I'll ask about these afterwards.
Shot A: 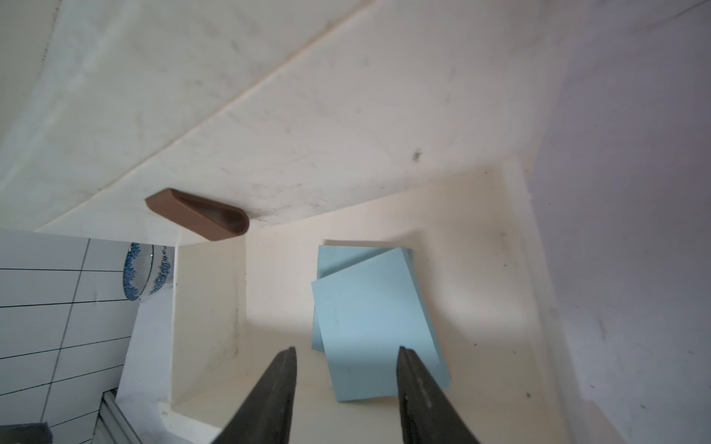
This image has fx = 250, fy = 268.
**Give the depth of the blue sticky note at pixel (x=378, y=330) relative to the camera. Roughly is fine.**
Approx. 16 cm

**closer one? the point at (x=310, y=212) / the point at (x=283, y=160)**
The point at (x=283, y=160)

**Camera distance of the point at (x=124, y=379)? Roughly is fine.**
Approx. 52 cm

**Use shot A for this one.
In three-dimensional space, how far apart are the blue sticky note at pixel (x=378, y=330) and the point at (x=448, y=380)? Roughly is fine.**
Approx. 4 cm

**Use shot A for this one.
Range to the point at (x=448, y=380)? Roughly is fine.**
Approx. 14 cm

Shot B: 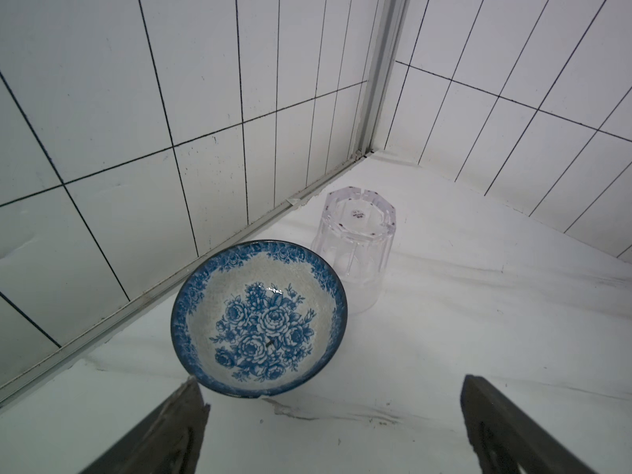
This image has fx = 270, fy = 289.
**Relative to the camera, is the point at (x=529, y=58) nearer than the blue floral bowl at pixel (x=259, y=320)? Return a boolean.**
False

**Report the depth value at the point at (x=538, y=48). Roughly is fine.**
Approx. 35 cm

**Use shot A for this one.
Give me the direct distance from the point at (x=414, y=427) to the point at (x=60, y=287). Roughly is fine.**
Approx. 72 cm

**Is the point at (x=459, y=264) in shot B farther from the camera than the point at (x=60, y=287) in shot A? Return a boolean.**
False

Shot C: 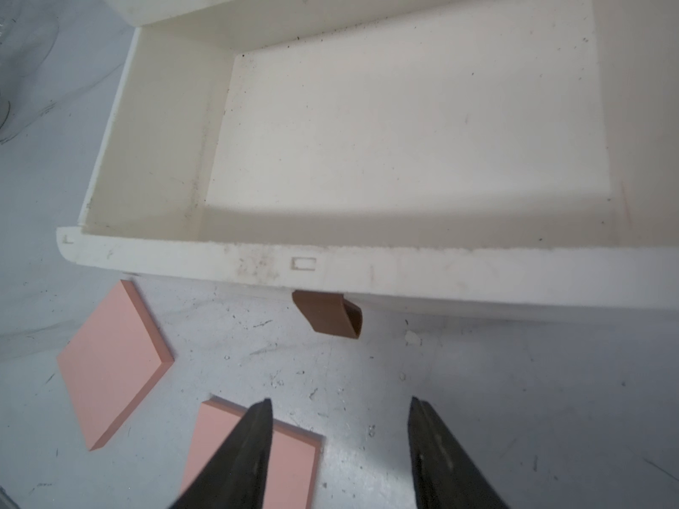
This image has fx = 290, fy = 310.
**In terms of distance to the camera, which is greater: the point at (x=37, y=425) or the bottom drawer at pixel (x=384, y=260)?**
The point at (x=37, y=425)

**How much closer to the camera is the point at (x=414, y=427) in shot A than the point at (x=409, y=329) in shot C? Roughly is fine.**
7 cm

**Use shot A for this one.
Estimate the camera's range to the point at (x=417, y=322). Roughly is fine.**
Approx. 15 cm

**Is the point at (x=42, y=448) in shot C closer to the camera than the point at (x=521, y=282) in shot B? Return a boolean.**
True

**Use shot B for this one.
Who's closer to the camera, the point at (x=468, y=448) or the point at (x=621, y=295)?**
The point at (x=468, y=448)

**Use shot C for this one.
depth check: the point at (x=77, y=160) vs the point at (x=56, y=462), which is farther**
The point at (x=77, y=160)

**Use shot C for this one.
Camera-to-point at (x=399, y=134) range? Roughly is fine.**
Approx. 17 cm

